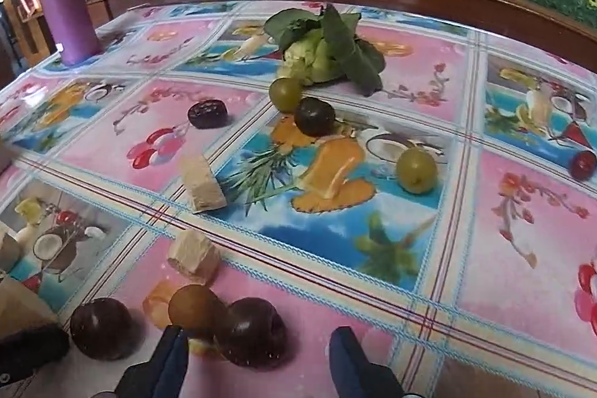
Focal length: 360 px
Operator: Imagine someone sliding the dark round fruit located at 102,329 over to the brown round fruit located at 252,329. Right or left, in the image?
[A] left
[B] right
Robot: B
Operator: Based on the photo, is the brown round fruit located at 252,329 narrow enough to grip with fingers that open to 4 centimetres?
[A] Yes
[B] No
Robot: A
